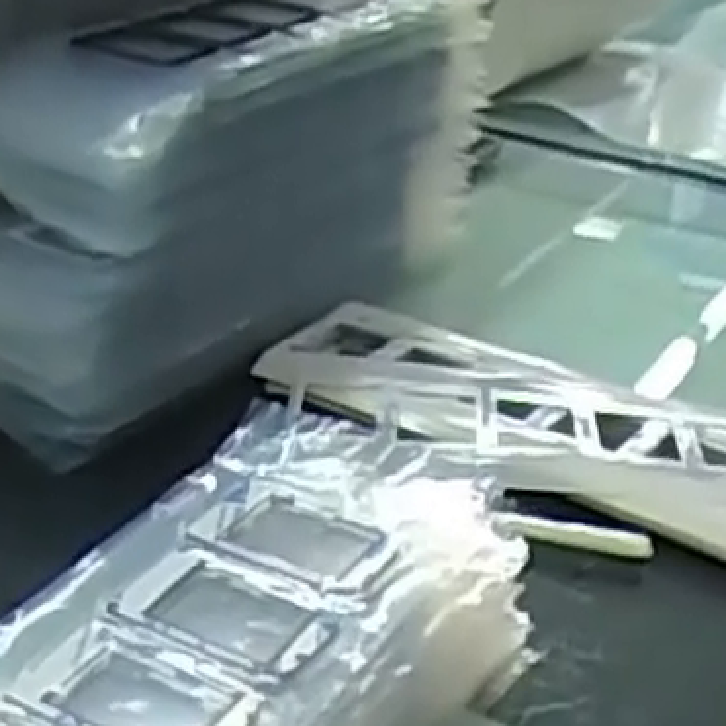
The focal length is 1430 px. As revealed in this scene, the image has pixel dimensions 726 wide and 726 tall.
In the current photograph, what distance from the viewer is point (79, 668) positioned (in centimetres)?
32.3

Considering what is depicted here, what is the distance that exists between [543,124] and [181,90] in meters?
0.498

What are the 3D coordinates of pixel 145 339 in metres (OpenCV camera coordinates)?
(-0.081, -0.009, 0.533)

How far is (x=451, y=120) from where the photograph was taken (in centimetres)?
73.1

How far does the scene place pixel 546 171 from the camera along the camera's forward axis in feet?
3.057

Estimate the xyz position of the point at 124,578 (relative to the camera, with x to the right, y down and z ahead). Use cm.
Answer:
(-6.0, 5.4, 35.6)

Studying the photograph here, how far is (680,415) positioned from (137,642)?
302 mm

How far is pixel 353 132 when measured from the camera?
648 mm

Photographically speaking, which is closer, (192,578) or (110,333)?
(192,578)

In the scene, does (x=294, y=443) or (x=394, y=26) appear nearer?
(x=294, y=443)

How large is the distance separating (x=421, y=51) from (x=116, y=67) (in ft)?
0.671

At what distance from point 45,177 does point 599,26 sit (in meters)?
0.743

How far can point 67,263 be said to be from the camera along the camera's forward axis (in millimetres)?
525

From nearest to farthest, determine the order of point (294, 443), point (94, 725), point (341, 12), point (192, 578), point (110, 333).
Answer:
point (94, 725), point (192, 578), point (294, 443), point (110, 333), point (341, 12)

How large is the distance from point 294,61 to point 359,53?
2.69 inches

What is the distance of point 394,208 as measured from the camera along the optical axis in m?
0.688

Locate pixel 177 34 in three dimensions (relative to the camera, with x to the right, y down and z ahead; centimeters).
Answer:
(-7.3, -12.8, 55.9)

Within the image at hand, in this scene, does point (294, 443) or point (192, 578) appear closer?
point (192, 578)

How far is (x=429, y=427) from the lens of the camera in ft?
1.866

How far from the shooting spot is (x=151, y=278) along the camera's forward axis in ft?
1.709

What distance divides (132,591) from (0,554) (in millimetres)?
199

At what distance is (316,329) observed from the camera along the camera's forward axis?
0.617m

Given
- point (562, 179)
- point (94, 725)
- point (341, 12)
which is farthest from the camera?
point (562, 179)
